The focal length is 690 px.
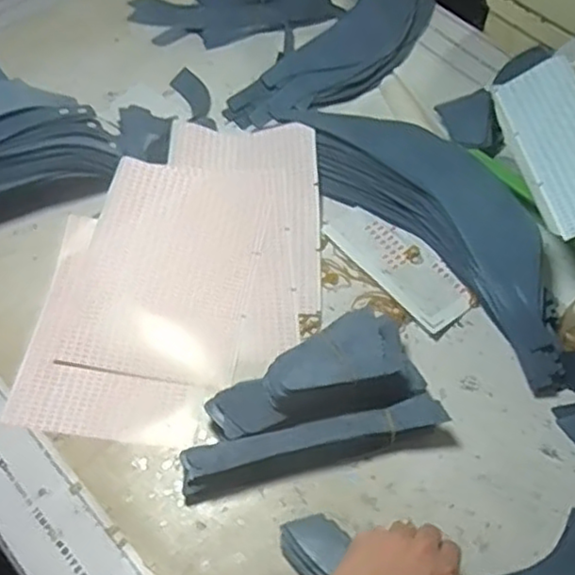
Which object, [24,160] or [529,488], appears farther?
[24,160]

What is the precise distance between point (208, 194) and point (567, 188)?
0.32 m

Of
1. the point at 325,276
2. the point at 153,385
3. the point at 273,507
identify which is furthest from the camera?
the point at 325,276

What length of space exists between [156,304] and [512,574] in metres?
0.35

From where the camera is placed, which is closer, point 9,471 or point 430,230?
point 9,471

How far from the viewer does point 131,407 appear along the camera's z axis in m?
0.56

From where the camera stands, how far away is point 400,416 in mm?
531

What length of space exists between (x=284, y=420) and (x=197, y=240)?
0.642 ft

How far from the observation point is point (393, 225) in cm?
66.4

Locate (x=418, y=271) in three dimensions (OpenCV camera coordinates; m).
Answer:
(0.121, -0.015, 0.633)

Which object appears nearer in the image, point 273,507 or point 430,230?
point 273,507

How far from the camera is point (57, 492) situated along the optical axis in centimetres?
51.4

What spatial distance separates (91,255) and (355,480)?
0.978 feet

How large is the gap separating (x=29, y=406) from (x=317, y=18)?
0.53 metres

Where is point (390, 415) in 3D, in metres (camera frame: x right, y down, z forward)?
(0.080, 0.099, 0.532)

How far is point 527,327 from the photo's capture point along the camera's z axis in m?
0.57

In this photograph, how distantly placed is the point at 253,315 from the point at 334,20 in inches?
15.71

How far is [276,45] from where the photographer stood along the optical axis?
0.78 meters

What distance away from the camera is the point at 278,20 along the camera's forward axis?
79.8cm

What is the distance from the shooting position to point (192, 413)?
557 millimetres

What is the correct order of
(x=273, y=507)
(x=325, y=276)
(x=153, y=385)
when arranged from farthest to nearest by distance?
(x=325, y=276), (x=153, y=385), (x=273, y=507)

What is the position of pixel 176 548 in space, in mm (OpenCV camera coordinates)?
(-81, 191, 498)

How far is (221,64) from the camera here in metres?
0.78
